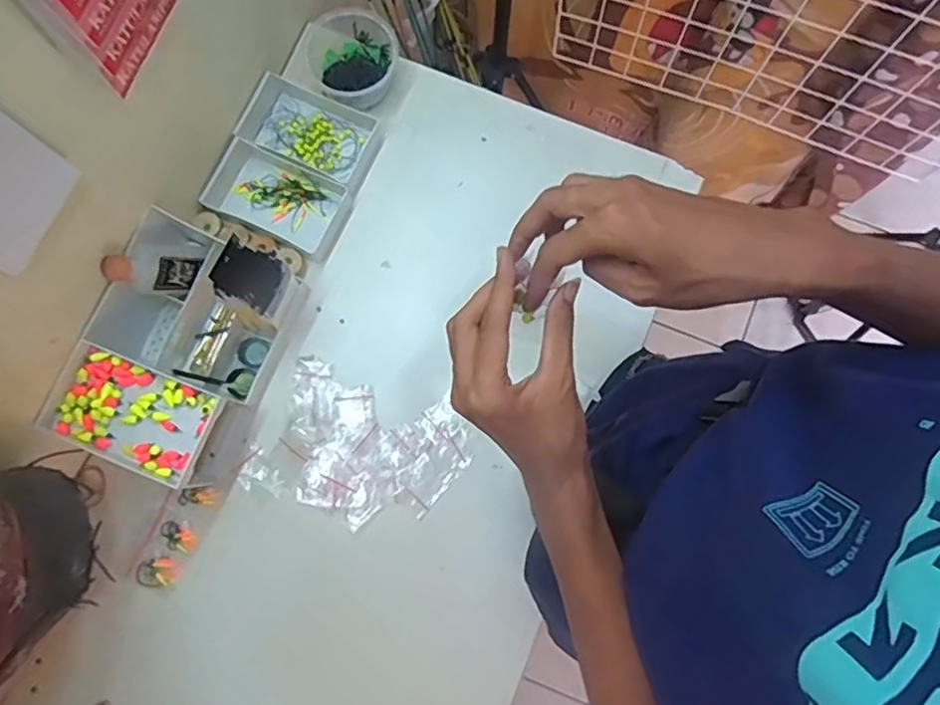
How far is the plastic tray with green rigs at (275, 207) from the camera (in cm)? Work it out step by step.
Edges: (214, 170), (341, 232)
True size ≈ 15.5 cm
Apparent size = √((341 − 214)² + (232 − 170)²) = 141 px
Focal length ≈ 630 px
Depth = focal length × true size ÷ apparent size = 630 × 15.5 ÷ 141 = 69.3 cm
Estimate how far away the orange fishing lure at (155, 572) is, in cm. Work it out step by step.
Edges: (135, 571), (180, 571)
True size ≈ 4.5 cm
Apparent size = 180 − 135 = 45 px
Depth = focal length × true size ÷ apparent size = 630 × 4.5 ÷ 45 = 63.0 cm
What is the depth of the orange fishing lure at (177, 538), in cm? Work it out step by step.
Edges: (161, 536), (198, 536)
True size ≈ 3.8 cm
Apparent size = 198 − 161 = 37 px
Depth = focal length × true size ÷ apparent size = 630 × 3.8 ÷ 37 = 64.7 cm
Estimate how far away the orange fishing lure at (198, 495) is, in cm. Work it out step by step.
Edges: (178, 496), (219, 496)
True size ≈ 4.3 cm
Apparent size = 219 − 178 = 41 px
Depth = focal length × true size ÷ apparent size = 630 × 4.3 ÷ 41 = 66.1 cm
